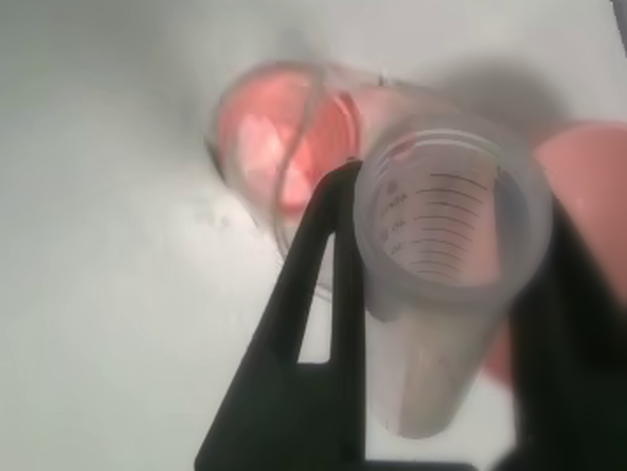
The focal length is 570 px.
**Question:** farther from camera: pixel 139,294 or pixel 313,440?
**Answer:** pixel 139,294

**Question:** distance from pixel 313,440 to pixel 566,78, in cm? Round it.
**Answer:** about 32 centimeters

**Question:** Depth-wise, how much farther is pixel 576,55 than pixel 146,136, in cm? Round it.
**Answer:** about 6 centimeters

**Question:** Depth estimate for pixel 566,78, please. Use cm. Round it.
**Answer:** about 33 centimeters

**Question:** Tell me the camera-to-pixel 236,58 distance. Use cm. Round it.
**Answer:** about 26 centimeters

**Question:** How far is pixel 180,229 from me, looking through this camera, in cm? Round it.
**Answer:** about 28 centimeters

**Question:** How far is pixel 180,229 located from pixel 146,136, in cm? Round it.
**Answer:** about 5 centimeters

